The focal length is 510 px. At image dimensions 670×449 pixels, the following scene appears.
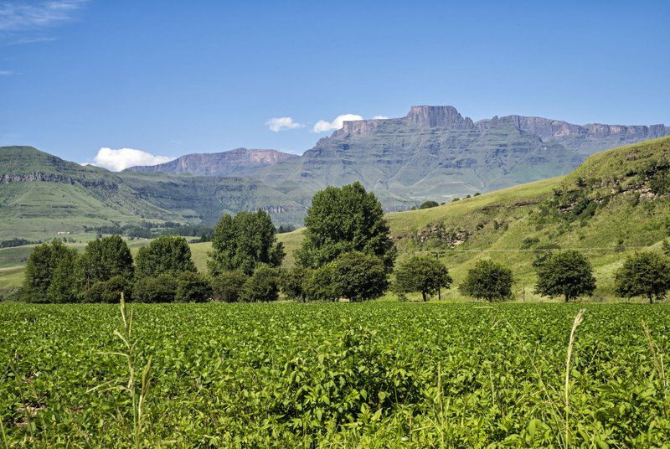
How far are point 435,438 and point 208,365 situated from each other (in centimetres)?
588

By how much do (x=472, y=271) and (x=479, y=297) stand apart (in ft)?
12.8

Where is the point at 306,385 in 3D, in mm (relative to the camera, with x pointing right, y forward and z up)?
(-504, 9164, -2898)

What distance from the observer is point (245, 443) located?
827 centimetres

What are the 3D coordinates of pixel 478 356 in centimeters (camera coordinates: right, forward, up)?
(325, 1152, -298)

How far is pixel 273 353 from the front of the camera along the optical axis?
1132 centimetres

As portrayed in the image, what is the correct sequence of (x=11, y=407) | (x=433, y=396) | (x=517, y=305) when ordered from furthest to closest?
(x=517, y=305)
(x=11, y=407)
(x=433, y=396)

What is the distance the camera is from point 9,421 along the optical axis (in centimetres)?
991

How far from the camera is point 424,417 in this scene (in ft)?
28.2

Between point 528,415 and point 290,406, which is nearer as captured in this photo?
point 528,415

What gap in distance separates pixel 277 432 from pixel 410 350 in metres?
3.58

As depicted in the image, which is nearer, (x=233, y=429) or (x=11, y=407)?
(x=233, y=429)

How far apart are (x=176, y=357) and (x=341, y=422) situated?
5483 mm

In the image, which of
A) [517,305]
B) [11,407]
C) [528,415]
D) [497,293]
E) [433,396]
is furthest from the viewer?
[497,293]

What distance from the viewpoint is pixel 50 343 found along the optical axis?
17844mm

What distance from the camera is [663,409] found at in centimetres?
585

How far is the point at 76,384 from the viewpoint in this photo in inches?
480

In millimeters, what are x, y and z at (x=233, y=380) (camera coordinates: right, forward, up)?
(-1956, 9797, -3002)

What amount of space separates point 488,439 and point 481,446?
0.39 m

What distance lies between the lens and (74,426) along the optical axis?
23.6 feet

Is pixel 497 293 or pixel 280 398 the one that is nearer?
pixel 280 398

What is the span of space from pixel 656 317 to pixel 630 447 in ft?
94.2

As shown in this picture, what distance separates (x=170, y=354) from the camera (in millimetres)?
13430
